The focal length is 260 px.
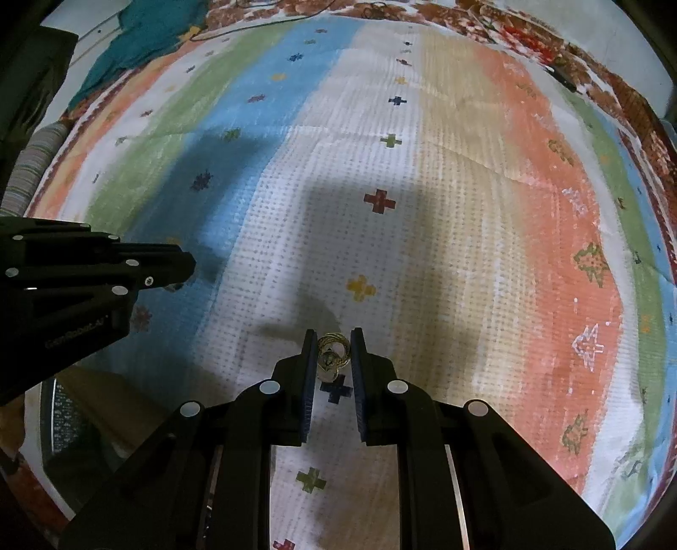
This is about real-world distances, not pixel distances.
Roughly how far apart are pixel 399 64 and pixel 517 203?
8.86 inches

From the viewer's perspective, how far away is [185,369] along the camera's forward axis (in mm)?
134

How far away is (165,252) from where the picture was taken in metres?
0.12

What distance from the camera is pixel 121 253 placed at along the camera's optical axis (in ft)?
0.32

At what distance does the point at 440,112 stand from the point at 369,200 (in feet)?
0.43

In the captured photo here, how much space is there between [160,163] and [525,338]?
33.5cm

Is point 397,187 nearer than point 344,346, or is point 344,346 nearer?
point 344,346

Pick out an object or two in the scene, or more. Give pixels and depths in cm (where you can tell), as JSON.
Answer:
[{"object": "teal cloth", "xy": [139, 42]}, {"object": "gold ornate earring", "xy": [334, 353], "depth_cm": 12.5}]

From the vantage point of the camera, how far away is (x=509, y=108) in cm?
20.4

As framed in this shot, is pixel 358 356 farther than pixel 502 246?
No

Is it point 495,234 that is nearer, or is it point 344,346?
point 344,346

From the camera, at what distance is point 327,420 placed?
0.398 feet

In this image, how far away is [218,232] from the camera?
0.16 meters

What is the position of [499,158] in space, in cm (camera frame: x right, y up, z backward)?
(13.7, 10.0, -17.2)

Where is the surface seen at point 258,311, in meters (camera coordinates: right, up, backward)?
(-0.045, -0.020, -0.143)

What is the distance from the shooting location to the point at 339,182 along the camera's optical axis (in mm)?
167

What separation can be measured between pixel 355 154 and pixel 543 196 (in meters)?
0.16

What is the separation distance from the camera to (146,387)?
5.09 inches
